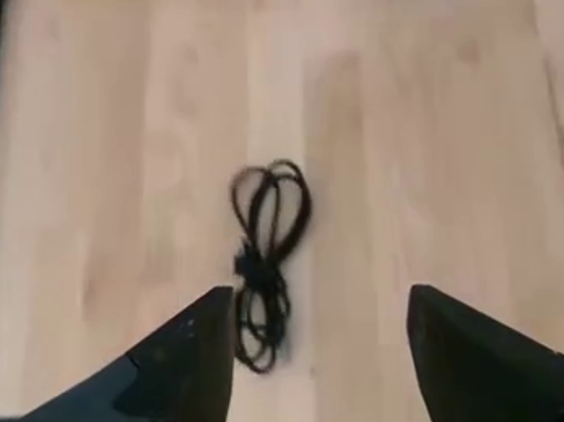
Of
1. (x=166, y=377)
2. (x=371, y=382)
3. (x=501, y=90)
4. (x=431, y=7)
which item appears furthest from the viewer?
(x=431, y=7)

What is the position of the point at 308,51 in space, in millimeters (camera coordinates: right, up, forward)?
(22, 135, 450)

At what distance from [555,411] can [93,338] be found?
0.407m

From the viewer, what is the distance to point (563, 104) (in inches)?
15.54

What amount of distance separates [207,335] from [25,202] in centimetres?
44.1

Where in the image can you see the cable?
(270, 258)

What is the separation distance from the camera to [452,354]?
0.281 ft

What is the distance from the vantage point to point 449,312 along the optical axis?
3.55 inches

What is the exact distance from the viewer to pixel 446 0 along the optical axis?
1.435 ft

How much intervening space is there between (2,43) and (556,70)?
1.649 feet

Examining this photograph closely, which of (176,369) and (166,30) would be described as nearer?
(176,369)

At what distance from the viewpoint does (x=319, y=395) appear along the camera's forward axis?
37.1 centimetres

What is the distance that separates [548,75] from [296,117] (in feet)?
0.642

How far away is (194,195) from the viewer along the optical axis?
43.3 cm

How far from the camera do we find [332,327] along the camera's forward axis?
1.254 feet

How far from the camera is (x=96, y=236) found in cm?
44.1

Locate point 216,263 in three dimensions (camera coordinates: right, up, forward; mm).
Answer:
(-51, -42, 413)

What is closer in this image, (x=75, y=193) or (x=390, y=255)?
(x=390, y=255)
